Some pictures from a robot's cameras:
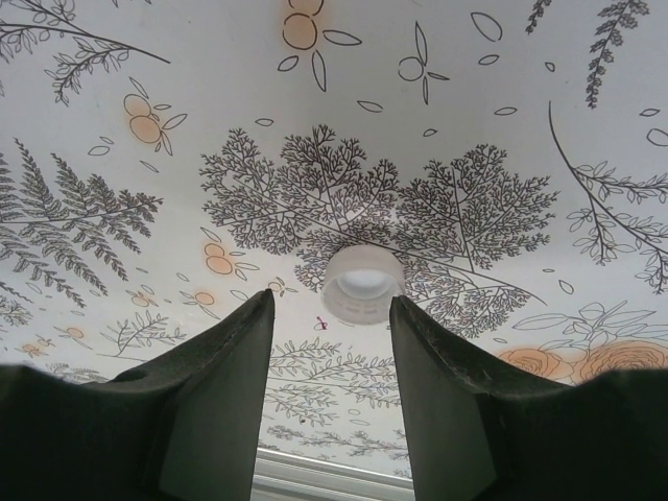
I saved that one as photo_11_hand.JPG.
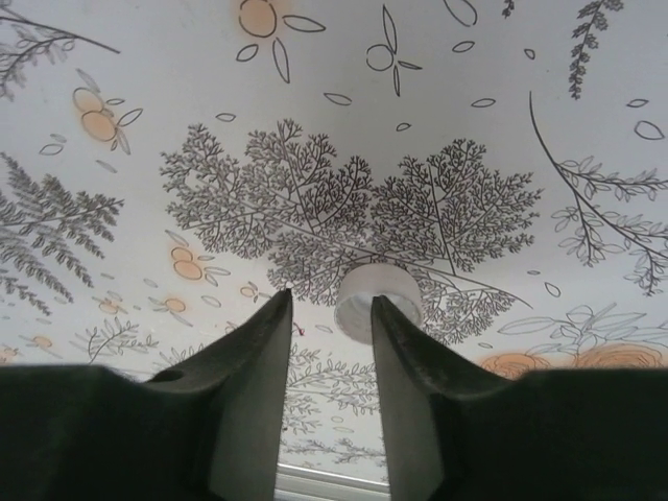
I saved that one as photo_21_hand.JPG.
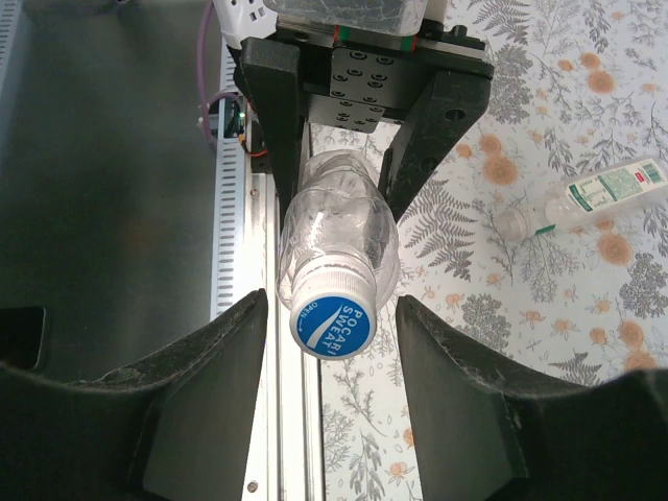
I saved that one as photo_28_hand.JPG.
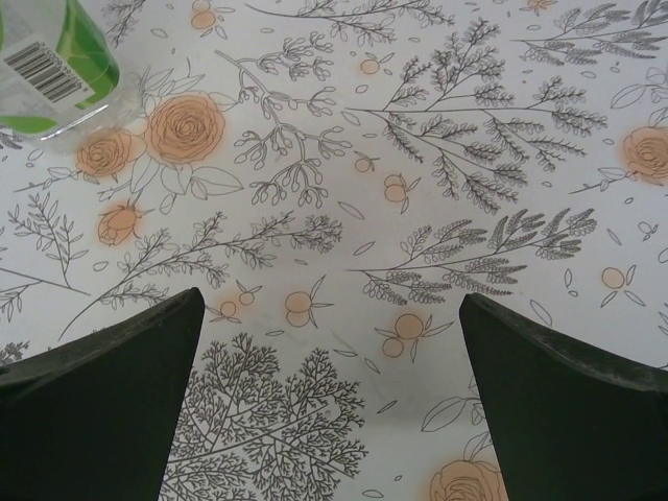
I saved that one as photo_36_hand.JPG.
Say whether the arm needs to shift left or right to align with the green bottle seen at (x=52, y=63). Left
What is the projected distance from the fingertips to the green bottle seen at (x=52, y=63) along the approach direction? 2.8 inches
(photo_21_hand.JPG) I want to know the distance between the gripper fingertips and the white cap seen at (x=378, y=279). 0.8 inches
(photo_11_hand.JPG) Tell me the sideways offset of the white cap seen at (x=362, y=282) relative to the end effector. 0.5 inches to the right
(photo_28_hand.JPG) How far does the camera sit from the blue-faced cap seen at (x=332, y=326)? 5.3 inches
